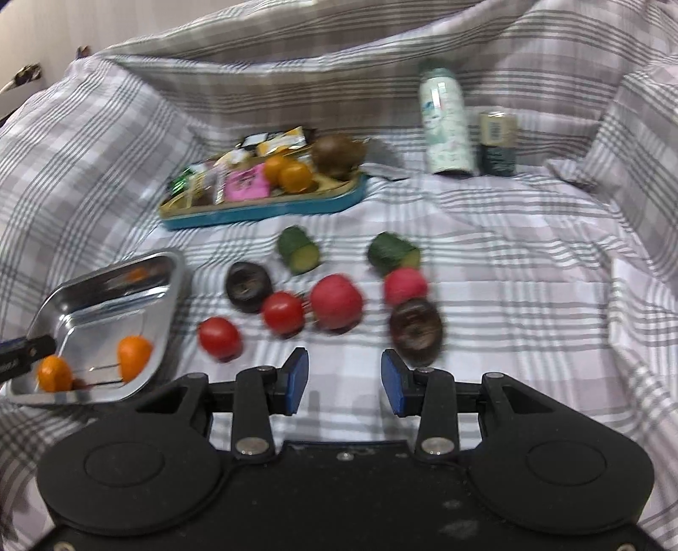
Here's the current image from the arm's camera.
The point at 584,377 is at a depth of 16.9 centimeters.
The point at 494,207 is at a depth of 33.0 centimeters.
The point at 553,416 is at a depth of 5.8 centimeters.
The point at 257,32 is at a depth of 37.7 centimeters.
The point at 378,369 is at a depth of 20.8 centimeters.
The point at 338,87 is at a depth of 45.6 centimeters.
